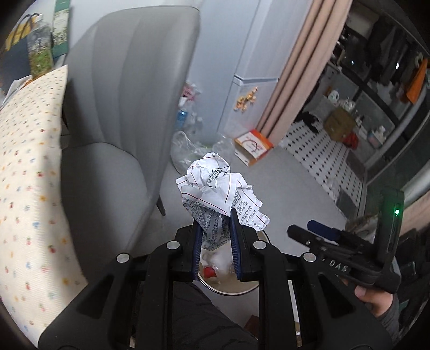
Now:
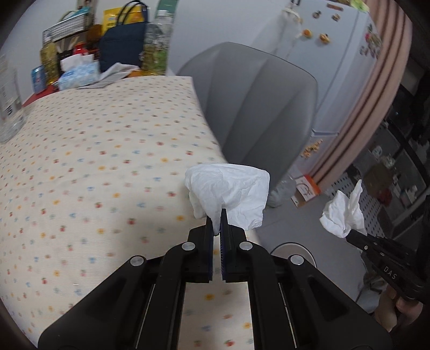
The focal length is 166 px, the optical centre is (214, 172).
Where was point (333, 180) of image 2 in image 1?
[285, 130]
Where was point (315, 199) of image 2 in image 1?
[269, 154]
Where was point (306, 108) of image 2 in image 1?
[176, 42]
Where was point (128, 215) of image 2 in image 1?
out of view
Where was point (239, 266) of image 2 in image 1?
on the gripper
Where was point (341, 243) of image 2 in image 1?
[310, 196]
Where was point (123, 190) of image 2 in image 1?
out of view
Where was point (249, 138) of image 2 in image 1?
[133, 103]
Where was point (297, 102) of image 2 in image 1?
[167, 40]
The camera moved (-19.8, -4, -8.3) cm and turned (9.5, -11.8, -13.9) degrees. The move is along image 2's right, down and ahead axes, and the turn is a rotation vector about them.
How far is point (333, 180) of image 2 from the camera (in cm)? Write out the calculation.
Same point in image 1: (285, 130)
Lens distortion: too large to triangulate
Estimated depth ≈ 112.9 cm
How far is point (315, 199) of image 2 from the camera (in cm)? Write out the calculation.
Same point in image 1: (269, 154)
Lens distortion: too large to triangulate
Estimated depth ≈ 127.6 cm
